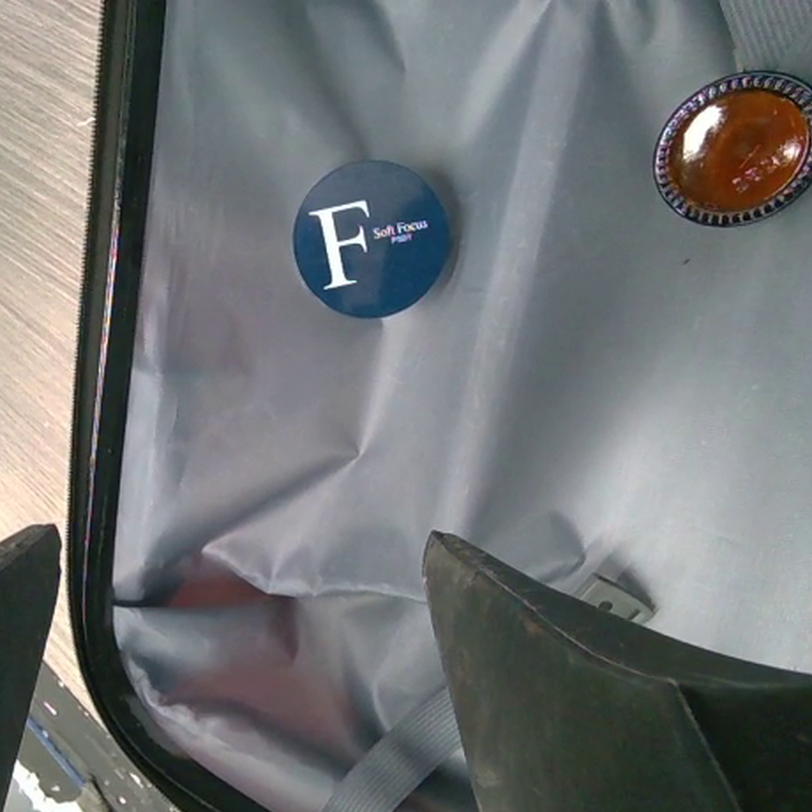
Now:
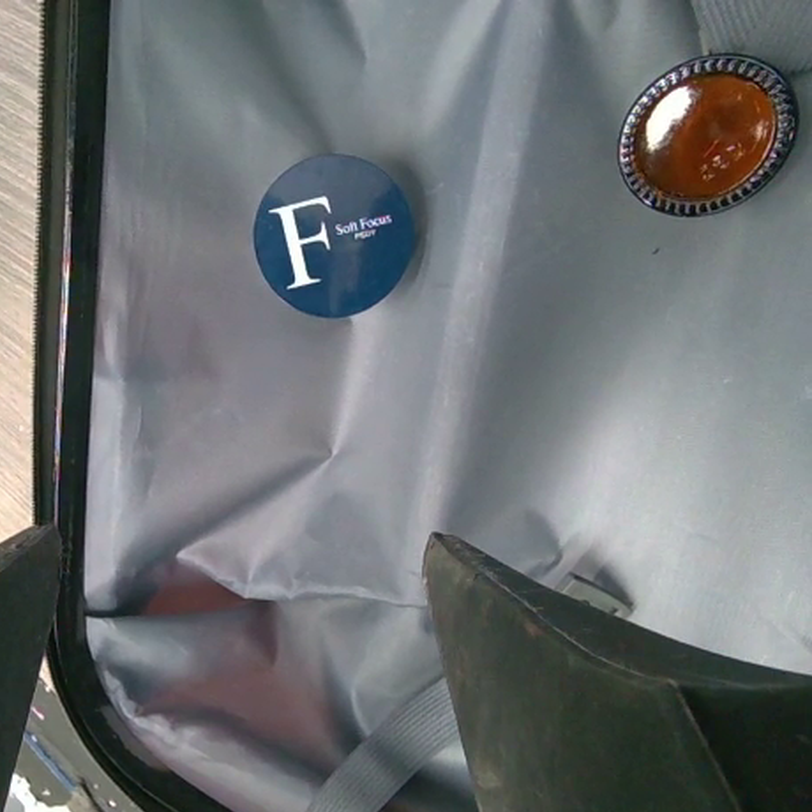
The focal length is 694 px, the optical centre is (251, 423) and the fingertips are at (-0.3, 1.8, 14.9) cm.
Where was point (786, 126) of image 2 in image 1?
out of view
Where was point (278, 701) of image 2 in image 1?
[298, 695]
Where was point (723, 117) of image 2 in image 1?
[758, 132]
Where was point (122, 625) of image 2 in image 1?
[149, 616]
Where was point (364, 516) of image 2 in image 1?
[390, 515]
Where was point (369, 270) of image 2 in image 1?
[404, 274]
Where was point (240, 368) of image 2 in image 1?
[274, 365]
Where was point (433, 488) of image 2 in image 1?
[460, 488]
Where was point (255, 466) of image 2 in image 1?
[284, 463]
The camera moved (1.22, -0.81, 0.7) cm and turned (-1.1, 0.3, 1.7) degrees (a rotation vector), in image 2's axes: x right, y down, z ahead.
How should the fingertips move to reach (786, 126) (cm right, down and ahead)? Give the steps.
Match in image 1: out of view, so can't triangulate
Depth by eye ≈ 20.0 cm
Right of the camera ≈ 15.6 cm
Down from the camera ≈ -8.7 cm
Offset = (right, down, depth) - fingertips = (15.6, -8.7, 20.0) - (-0.3, 1.8, 14.9) = (15.9, -10.5, 5.1) cm
Is that point where the fingertips would close? no
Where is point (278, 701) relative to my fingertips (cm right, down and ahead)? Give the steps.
Match in image 1: (298, 695)
Lens distortion: small
With the camera's turn undone = (298, 695) rotated by (1.1, -0.3, -1.7) degrees = (302, 678)
Parallax in x = 302 - 278 = 24 px
Pixels from centre = 302 - 251 = 51 px
Depth = (focal length · move right - pixels from centre · move ahead) / parallax = (694 · 1.22 - 51 · 0.7) / 24 = (846.68 - 35.7) / 24 = 810.98 / 24 = 33.8 cm
Right of the camera = (x - centre x) · depth / focal length = (278 - 251) · 33.8 / 694 = 1.3 cm
Down from the camera = (y - centre y) · depth / focal length = (701 - 423) · 33.8 / 694 = 13.5 cm
Offset = (right, down, depth) - fingertips = (1.3, 13.5, 33.8) - (-0.3, 1.8, 14.9) = (1.6, 11.7, 18.9) cm
Is that point where the fingertips would close? no
